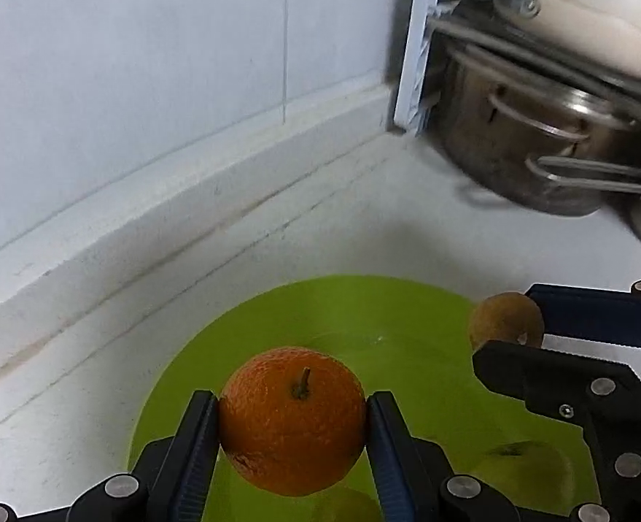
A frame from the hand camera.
Estimate the distance that separates the dish rack at pixel (546, 55) and the point at (488, 95).
0.060m.
I want to know how far the point at (13, 187) is from the camera.
0.182m.
How far does the camera sit from the brown fruit?
0.140m.
